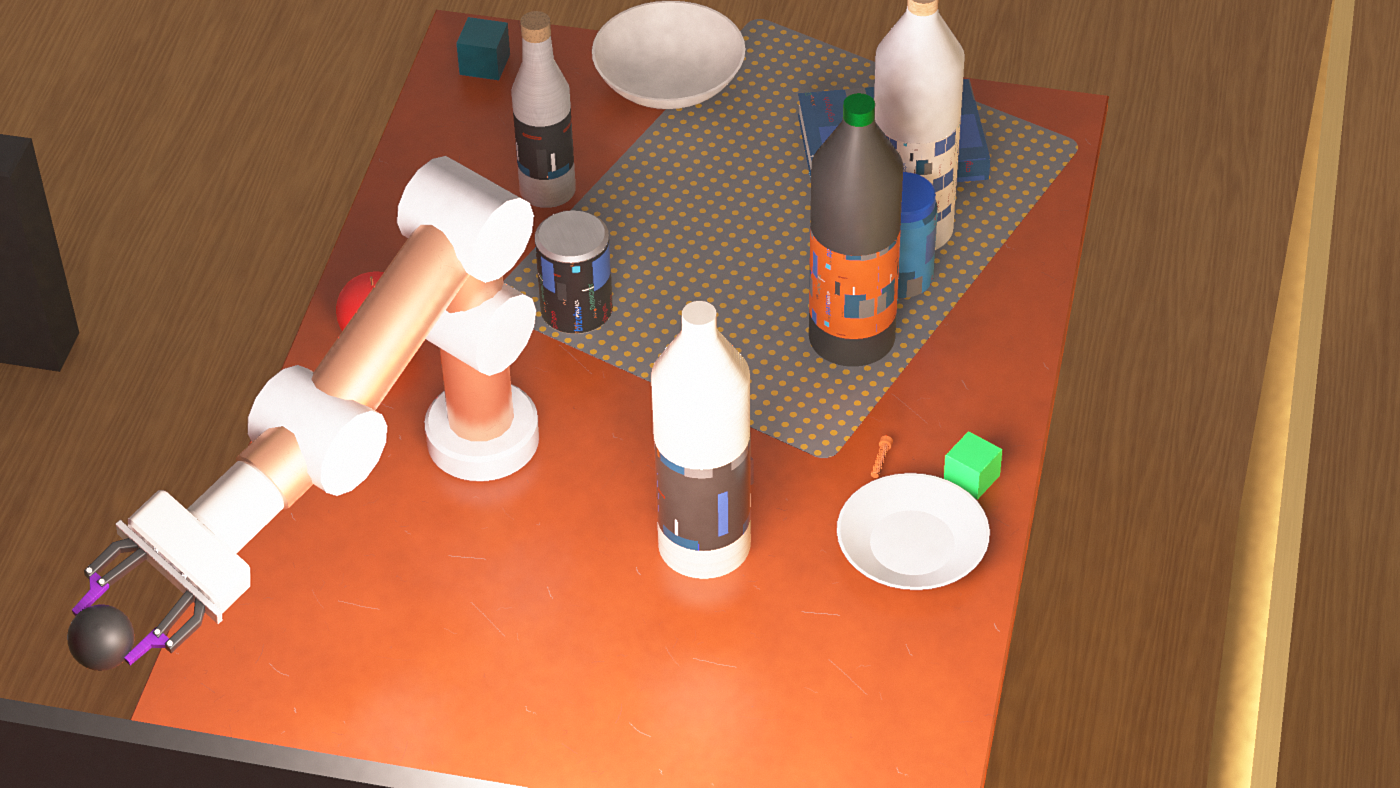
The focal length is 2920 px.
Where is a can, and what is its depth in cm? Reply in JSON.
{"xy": [574, 272], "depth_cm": 290.0}
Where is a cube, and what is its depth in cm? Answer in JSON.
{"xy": [483, 48], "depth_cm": 321.0}
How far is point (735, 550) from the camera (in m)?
2.737
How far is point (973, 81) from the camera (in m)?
3.226
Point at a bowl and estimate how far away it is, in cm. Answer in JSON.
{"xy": [668, 53], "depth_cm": 325.8}
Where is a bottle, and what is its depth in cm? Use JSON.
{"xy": [855, 239], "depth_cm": 280.3}
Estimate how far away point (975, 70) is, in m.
4.238
